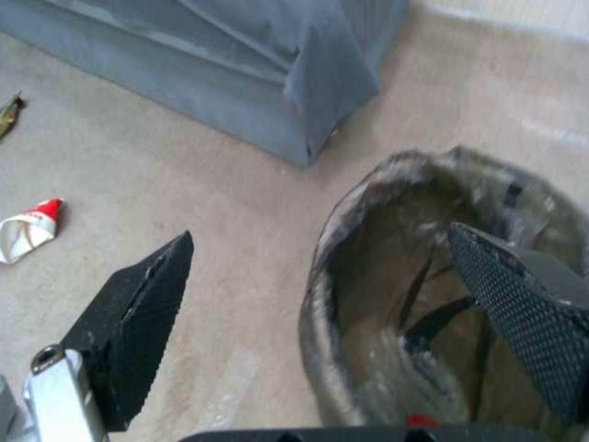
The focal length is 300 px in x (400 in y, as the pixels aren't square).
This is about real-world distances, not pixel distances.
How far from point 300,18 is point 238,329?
0.401 metres

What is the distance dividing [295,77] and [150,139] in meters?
0.469

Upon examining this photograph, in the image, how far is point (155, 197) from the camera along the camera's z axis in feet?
2.196

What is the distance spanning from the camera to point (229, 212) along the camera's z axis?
0.673 metres

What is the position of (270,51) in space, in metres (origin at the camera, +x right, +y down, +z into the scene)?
(-0.038, -0.213, 0.496)

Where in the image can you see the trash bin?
(368,183)

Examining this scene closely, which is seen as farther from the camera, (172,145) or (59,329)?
(172,145)

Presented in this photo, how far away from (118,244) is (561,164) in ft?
3.241

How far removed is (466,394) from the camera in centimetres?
41.4

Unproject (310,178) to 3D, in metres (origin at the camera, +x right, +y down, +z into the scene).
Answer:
(0.038, -0.079, 0.710)

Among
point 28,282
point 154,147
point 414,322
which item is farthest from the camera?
point 154,147

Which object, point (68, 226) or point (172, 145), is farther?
point (172, 145)

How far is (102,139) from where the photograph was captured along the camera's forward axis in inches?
30.47

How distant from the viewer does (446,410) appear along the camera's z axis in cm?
41.4

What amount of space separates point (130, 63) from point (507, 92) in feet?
3.436

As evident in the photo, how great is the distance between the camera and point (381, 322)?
1.519 ft

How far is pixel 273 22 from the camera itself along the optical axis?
1.560ft

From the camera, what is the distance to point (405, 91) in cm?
86.5
